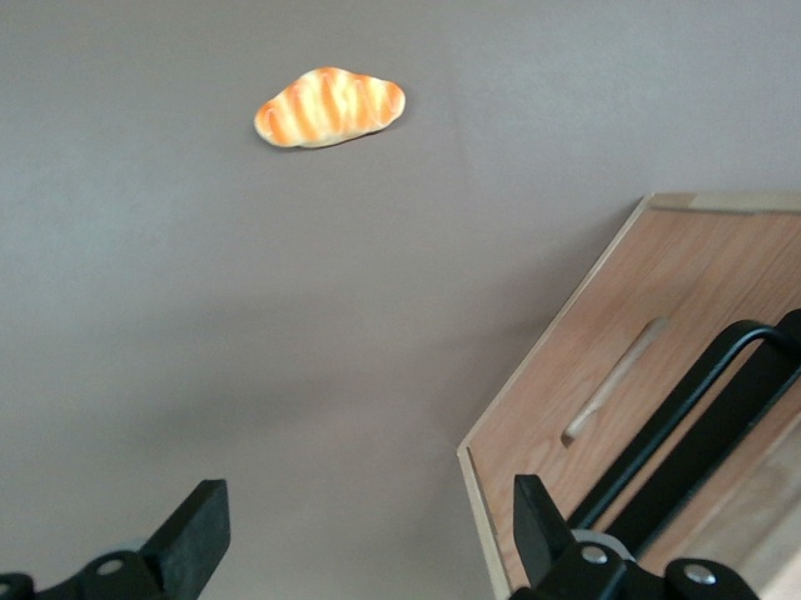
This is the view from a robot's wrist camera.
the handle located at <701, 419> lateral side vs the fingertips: Right
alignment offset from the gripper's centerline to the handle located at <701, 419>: Right 17.6 cm, down 2.6 cm
